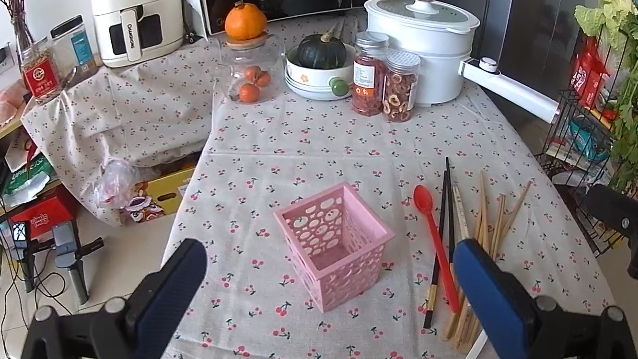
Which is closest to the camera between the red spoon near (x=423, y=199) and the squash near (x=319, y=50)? The red spoon.
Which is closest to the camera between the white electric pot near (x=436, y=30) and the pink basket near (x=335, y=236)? The pink basket.
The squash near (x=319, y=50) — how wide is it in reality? Approximately 97 millimetres.
